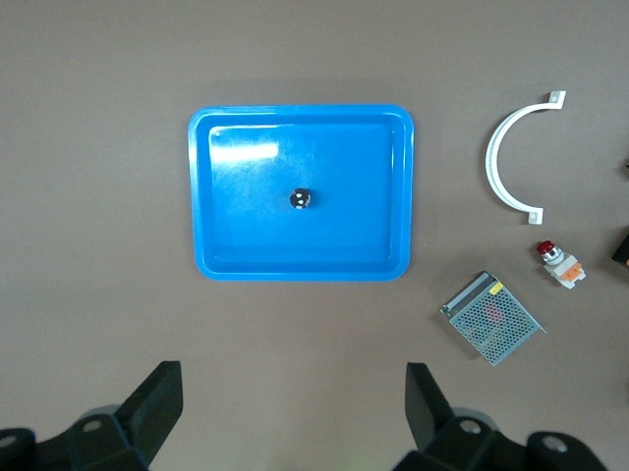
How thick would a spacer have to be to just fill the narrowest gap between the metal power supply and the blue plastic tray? 9.3 centimetres
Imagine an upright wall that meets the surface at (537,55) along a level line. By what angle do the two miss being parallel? 90 deg
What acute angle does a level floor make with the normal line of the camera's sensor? 80 deg
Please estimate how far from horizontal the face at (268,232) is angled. 0 deg
